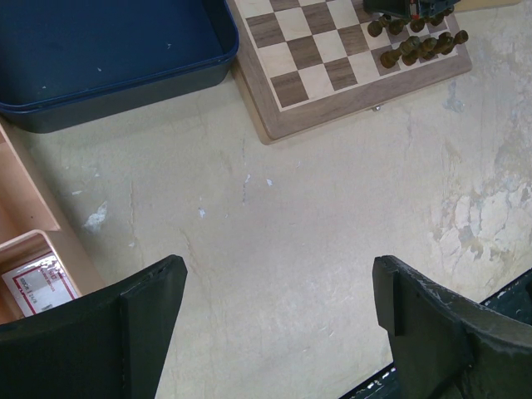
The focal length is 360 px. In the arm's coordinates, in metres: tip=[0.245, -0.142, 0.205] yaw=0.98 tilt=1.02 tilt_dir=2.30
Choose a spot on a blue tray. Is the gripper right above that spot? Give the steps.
Blue tray: at (72, 61)
Going straight down, the gripper lands at: (212, 257)
Error right in the image: about -0.122 m
Error up in the image: about 0.161 m
Image right, in the arm's axes = (cos(yaw), sin(yaw)) = (cos(0.98), sin(0.98)) = (0.557, 0.830)
Image up, in the arm's axes = (-sin(yaw), cos(yaw)) = (-0.830, 0.557)
Move = error right * image right + error up * image up = -0.122 * (0.557, 0.830) + 0.161 * (-0.830, 0.557) = (-0.202, -0.012) m
New position = tip + move = (0.245, -0.142) + (-0.202, -0.012) = (0.043, -0.154) m
Length of the move = sqrt((-0.202)^2 + (-0.012)^2) = 0.202 m
Lined up (within 0.02 m)? 0.202 >= 0.02, so no
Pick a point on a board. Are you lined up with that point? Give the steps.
Board: at (312, 78)
Going straight down, the gripper lands at: (212, 257)
Error right in the image: about 0.086 m
Error up in the image: about 0.175 m
Image right, in the arm's axes = (cos(yaw), sin(yaw)) = (cos(0.98), sin(0.98)) = (0.557, 0.830)
Image up, in the arm's axes = (-sin(yaw), cos(yaw)) = (-0.830, 0.557)
Move = error right * image right + error up * image up = 0.086 * (0.557, 0.830) + 0.175 * (-0.830, 0.557) = (-0.097, 0.169) m
New position = tip + move = (0.245, -0.142) + (-0.097, 0.169) = (0.148, 0.027) m
Length of the move = sqrt((-0.097)^2 + 0.169^2) = 0.195 m
Lined up (within 0.02 m)? 0.195 >= 0.02, so no
